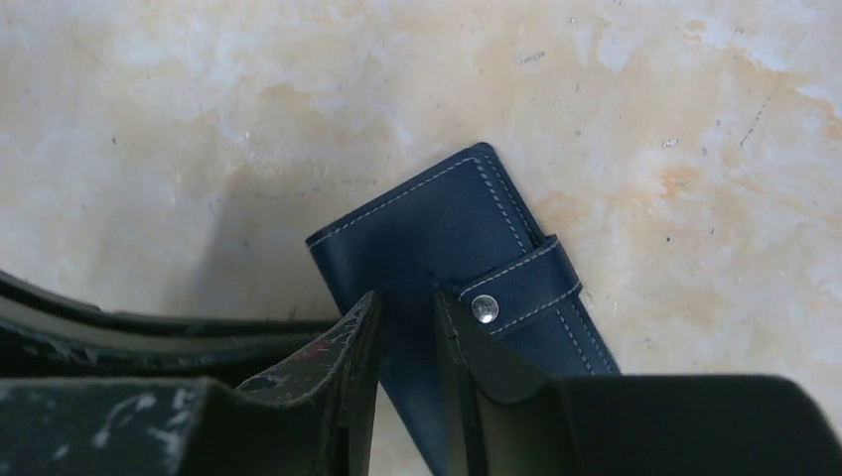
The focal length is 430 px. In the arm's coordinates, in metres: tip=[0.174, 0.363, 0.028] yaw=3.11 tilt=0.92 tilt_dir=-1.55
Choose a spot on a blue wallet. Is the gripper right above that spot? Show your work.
Blue wallet: at (446, 235)
Spot straight below the gripper: (411, 297)
Gap right in the image ≈ 0.012 m
Gap up in the image ≈ 0.022 m
Image right, in the arm's axes = (cos(yaw), sin(yaw)) = (cos(3.11), sin(3.11)) = (-1.000, 0.032)
Image up, in the arm's axes = (-sin(yaw), cos(yaw)) = (-0.032, -1.000)
Move = gap right × image right + gap up × image up = 0.012 × (-1.000, 0.032) + 0.022 × (-0.032, -1.000) = (-0.013, -0.022) m
Target = tip + move = (0.174, 0.363) + (-0.013, -0.022) = (0.161, 0.341) m
Distance to move = √((-0.013)² + (-0.022)²) = 0.026 m
Lined up (within 0.02 m)? 0.026 ≥ 0.02, so no
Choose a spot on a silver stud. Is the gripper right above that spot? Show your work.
Silver stud: at (484, 304)
Spot straight below the gripper: (411, 297)
Gap right in the image ≈ 0.026 m
Gap up in the image ≈ -0.002 m
Image right, in the arm's axes = (cos(yaw), sin(yaw)) = (cos(3.11), sin(3.11)) = (-1.000, 0.032)
Image up, in the arm's axes = (-sin(yaw), cos(yaw)) = (-0.032, -1.000)
Move = gap right × image right + gap up × image up = 0.026 × (-1.000, 0.032) + (-0.002) × (-0.032, -1.000) = (-0.026, 0.003) m
Target = tip + move = (0.174, 0.363) + (-0.026, 0.003) = (0.148, 0.366) m
Distance to move = √((-0.026)² + 0.003²) = 0.026 m
Lined up (within 0.02 m)? 0.026 ≥ 0.02, so no
